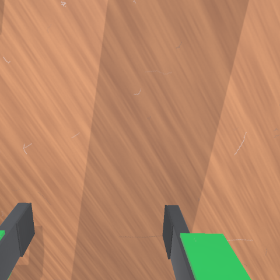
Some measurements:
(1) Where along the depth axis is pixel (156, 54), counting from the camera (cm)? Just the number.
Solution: 10.5
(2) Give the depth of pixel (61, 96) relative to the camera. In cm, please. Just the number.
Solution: 10.7
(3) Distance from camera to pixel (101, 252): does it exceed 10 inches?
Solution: No.
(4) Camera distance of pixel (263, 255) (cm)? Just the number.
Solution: 13.7
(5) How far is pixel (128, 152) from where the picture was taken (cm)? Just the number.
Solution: 11.6
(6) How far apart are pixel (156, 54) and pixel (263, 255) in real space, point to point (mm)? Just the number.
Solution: 127
